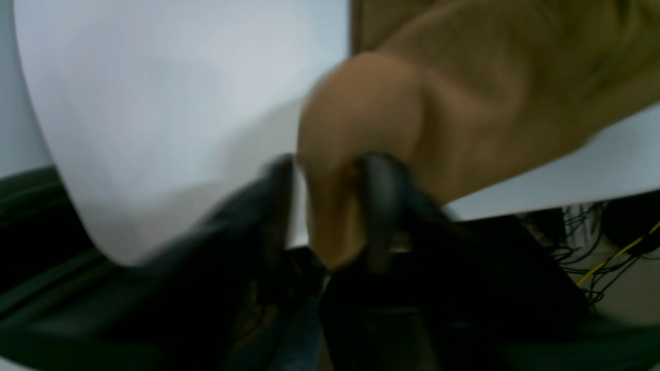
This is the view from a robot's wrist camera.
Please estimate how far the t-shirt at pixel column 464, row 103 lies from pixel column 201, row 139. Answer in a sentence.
The real-world distance between the t-shirt at pixel column 464, row 103 and pixel column 201, row 139 is approximately 18.2 cm.
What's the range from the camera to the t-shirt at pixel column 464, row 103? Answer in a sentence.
The distance between the lens and the t-shirt at pixel column 464, row 103 is 14.6 cm.
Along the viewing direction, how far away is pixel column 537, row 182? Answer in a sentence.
From the viewpoint of this photo, pixel column 537, row 182 is 15.5 cm away.
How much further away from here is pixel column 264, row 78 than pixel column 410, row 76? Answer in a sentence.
From the camera, pixel column 264, row 78 is more distant than pixel column 410, row 76 by 4.0 cm.
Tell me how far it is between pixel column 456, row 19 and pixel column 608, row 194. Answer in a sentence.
The estimated distance from pixel column 608, row 194 to pixel column 456, row 19 is 12.1 cm.
